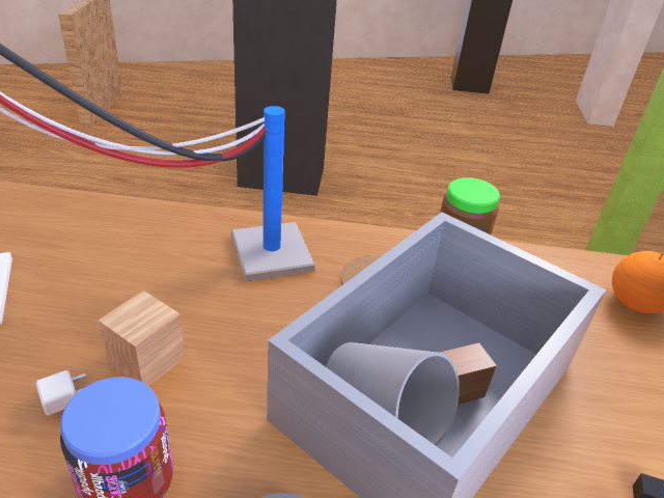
How far away does the plug located at (57, 391) sit from the point where this was shot? Use a full sentence. As far as I can tell, the plug located at (57, 391) is 59.0 centimeters from the camera.
Need to know the nearer one: the block located at (142, 338) or the jar located at (116, 441). Use a full sentence. Between the jar located at (116, 441) and the block located at (142, 338), the nearer to the camera turns out to be the jar.
Estimate the camera's range to the spot at (188, 176). Use a full sentence. The depth of the spot at (188, 176) is 265.9 centimeters.
Between the spot at (362, 359) and the spot at (188, 176), what's the distance? Use a full sentence. Going straight from the spot at (362, 359) to the spot at (188, 176) covers 225.4 centimeters.
Next, the distance between the cup located at (389, 378) and the plug located at (57, 391). Use a full sentence. The 3D distance between the cup located at (389, 378) and the plug located at (57, 391) comes to 34.0 centimeters.
